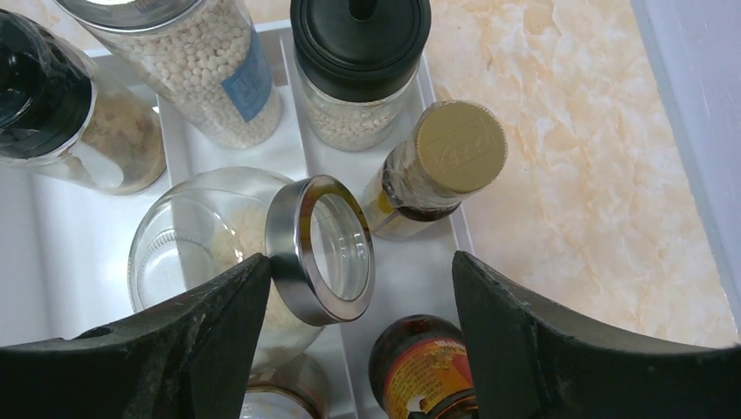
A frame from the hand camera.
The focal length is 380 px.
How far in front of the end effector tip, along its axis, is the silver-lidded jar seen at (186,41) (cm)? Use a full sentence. Depth-wise, along the approach, the silver-lidded jar seen at (186,41) lies in front of the fingers by 5.6 centimetres.
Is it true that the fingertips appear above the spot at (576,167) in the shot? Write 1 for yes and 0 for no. 0.
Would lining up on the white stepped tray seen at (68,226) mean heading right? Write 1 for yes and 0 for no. 0
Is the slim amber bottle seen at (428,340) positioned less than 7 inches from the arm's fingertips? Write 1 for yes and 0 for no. 1
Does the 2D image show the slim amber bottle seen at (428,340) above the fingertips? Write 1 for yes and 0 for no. 0.
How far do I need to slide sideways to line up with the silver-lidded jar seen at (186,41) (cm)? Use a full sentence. To be in line with the silver-lidded jar seen at (186,41), the fingertips should slide 6.3 centimetres to the left.
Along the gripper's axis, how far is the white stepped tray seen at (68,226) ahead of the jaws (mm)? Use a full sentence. The gripper's remaining advance to be level with the white stepped tray seen at (68,226) is 73 millimetres.
